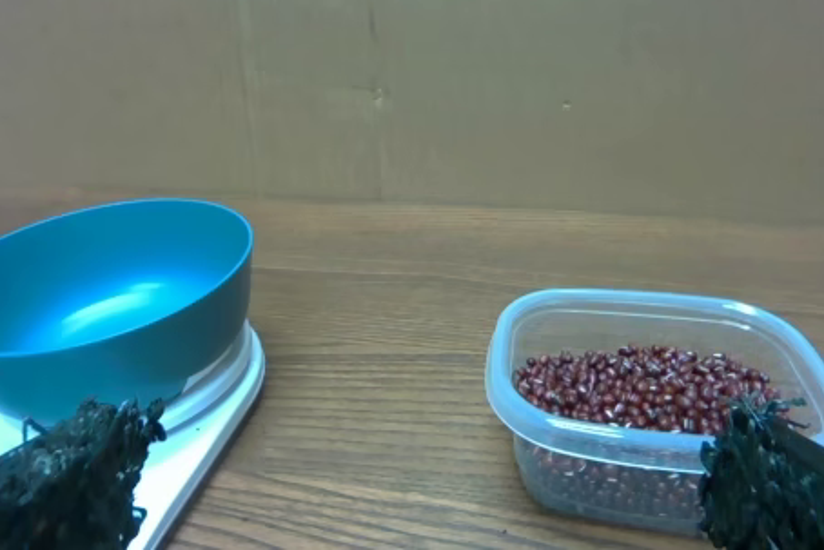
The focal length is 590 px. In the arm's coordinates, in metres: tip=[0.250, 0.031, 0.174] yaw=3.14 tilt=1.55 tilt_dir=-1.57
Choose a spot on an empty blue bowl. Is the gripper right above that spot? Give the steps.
Empty blue bowl: pixel (88, 305)
Spot straight below the gripper: below the picture
Offset right in the picture: about -0.231 m
Offset up in the picture: about 0.251 m
Picture right, in the arm's axes = (cos(yaw), sin(yaw)) = (cos(3.14), sin(3.14)) = (-1.000, 0.002)
Picture up, in the arm's axes = (-sin(yaw), cos(yaw)) = (-0.002, -1.000)
Move = offset right * picture right + offset up * picture up = -0.231 * (-1.000, 0.002) + 0.251 * (-0.002, -1.000) = (0.230, -0.251) m
Goal = tip + move = (0.250, 0.031) + (0.230, -0.251) = (0.480, -0.220) m
Distance to move = sqrt(0.230^2 + (-0.251)^2) = 0.340 m
Lined up (within 0.02 m)? 0.340 >= 0.02, so no
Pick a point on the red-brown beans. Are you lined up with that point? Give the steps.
Red-brown beans: pixel (639, 385)
Spot straight below the gripper: below the picture
Offset right in the picture: about 0.104 m
Offset up in the picture: about 0.169 m
Picture right, in the arm's axes = (cos(yaw), sin(yaw)) = (cos(3.14), sin(3.14)) = (-1.000, 0.002)
Picture up, in the arm's axes = (-sin(yaw), cos(yaw)) = (-0.002, -1.000)
Move = offset right * picture right + offset up * picture up = 0.104 * (-1.000, 0.002) + 0.169 * (-0.002, -1.000) = (-0.104, -0.169) m
Goal = tip + move = (0.250, 0.031) + (-0.104, -0.169) = (0.146, -0.138) m
Distance to move = sqrt((-0.104)^2 + (-0.169)^2) = 0.198 m
Lined up (within 0.02 m)? 0.198 >= 0.02, so no
